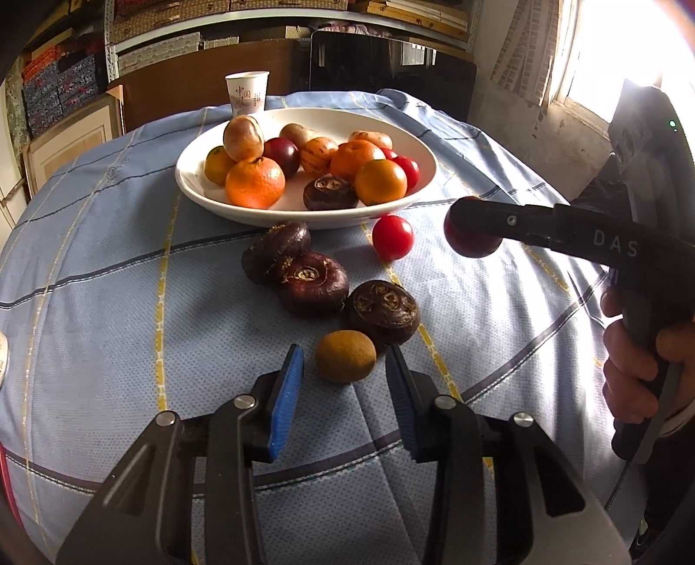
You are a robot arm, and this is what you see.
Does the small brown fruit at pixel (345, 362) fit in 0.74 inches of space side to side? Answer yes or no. no
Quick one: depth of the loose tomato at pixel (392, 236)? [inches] 6.8
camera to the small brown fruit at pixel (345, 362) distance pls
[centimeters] 11.6
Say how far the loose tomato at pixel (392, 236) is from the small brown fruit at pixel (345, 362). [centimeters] 9.4
